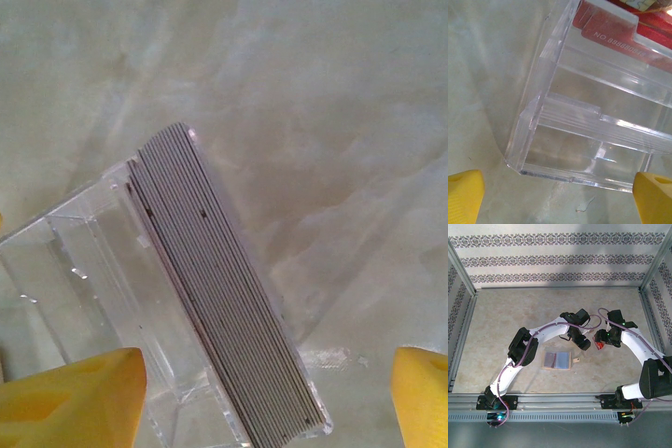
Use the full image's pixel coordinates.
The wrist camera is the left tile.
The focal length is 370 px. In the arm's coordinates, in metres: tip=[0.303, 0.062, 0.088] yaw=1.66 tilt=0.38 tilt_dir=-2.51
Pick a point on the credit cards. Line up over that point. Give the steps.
Credit cards: at (224, 299)
Going straight down, the gripper lands at: (268, 366)
Offset right in the picture ≈ -0.012 m
Offset up in the picture ≈ 0.017 m
Picture right, in the arm's axes = (cos(yaw), sin(yaw)) = (cos(1.66), sin(1.66)) = (-0.089, 0.996)
Picture up, in the arm's axes = (-sin(yaw), cos(yaw)) = (-0.996, -0.089)
Move = offset right × picture right + offset up × picture up = -0.012 × (-0.089, 0.996) + 0.017 × (-0.996, -0.089) = (-0.016, -0.013) m
Goal = tip + move = (0.303, 0.062) + (-0.016, -0.013) = (0.287, 0.049) m
Length of the move = √((-0.016)² + (-0.013)²) = 0.021 m
Lined up to begin with (within 0.02 m)? 0.021 ≥ 0.02, so no
